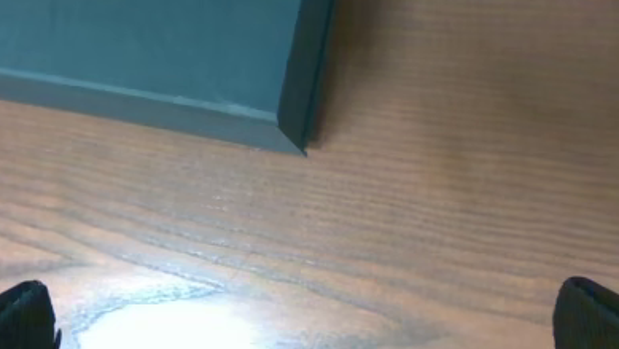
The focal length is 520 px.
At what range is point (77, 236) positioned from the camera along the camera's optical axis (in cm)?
28.9

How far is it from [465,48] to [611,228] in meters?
0.114

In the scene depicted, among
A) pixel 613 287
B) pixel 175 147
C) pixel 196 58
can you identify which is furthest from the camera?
pixel 175 147

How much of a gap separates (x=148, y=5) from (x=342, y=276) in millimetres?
160

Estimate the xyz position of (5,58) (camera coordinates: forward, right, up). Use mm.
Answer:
(207, -126, 48)

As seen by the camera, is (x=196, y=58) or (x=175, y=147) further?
(x=175, y=147)

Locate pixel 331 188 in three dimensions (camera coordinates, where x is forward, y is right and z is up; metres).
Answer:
(0.275, 0.012, -0.007)

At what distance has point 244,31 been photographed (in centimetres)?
19.4

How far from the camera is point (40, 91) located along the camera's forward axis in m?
0.236

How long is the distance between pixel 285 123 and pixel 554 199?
146mm

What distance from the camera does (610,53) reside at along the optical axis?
26.5 centimetres

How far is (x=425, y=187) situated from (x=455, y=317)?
0.065 metres

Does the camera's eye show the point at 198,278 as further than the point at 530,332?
Yes

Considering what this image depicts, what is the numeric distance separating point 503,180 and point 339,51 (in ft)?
0.359

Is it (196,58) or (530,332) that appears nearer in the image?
(196,58)

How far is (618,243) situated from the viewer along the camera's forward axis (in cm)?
25.6

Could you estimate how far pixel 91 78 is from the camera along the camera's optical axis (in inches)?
7.90

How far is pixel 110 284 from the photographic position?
284mm

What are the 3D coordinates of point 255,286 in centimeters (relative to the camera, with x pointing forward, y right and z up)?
(27.5, -2.8, -5.7)

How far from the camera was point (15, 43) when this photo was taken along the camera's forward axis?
0.680ft

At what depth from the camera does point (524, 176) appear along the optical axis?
0.264 m

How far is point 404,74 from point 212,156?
114 millimetres

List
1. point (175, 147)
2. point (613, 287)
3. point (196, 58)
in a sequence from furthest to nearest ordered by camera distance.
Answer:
point (175, 147) → point (613, 287) → point (196, 58)
